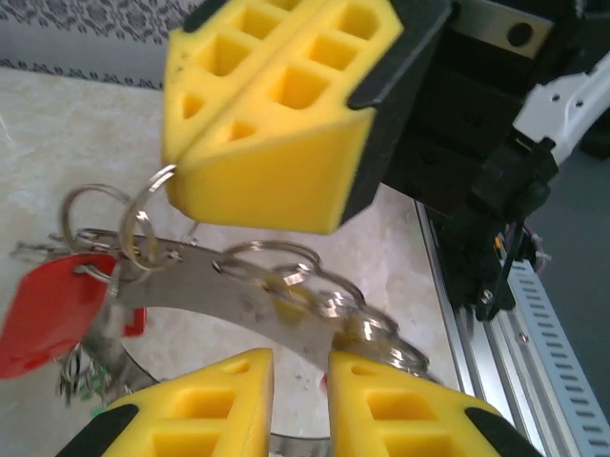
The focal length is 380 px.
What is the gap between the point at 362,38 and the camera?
0.286 ft

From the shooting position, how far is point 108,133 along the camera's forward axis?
0.497 m

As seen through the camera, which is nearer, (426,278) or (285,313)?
(285,313)

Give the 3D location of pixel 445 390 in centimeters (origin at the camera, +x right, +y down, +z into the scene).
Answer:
(2.8, 3.0, 7.0)

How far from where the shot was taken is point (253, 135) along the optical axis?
6.9cm

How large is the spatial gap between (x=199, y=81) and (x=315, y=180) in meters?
0.031

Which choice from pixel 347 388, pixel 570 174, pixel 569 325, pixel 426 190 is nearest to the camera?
pixel 347 388

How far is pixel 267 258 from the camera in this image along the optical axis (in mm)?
397

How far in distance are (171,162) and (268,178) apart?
0.060 ft

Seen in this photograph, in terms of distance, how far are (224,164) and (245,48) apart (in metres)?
0.030

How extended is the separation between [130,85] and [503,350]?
69.5 cm

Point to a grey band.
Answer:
(219, 286)

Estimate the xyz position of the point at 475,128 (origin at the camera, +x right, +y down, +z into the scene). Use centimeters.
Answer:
(5.4, -3.2, 11.4)

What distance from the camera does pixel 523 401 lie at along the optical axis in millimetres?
332

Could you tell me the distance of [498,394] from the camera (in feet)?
1.092

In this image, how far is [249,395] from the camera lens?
0.068 m

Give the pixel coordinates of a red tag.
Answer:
(53, 309)

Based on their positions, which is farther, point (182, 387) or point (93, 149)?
point (93, 149)

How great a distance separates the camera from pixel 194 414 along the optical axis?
7.2 cm
